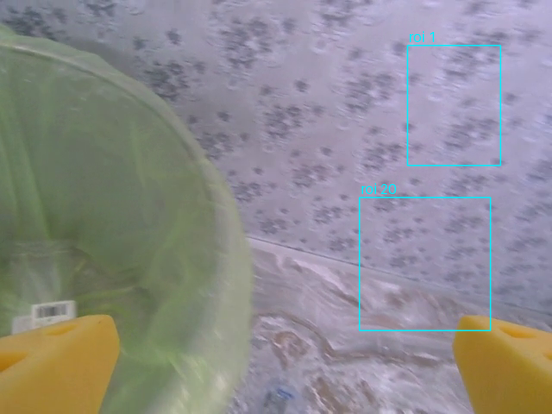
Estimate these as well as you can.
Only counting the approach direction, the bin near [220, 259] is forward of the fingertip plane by 8 cm.
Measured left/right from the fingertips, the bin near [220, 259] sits 3 cm left.
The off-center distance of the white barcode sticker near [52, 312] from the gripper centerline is 23 cm left.
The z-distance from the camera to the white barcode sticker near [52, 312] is 33 cm.
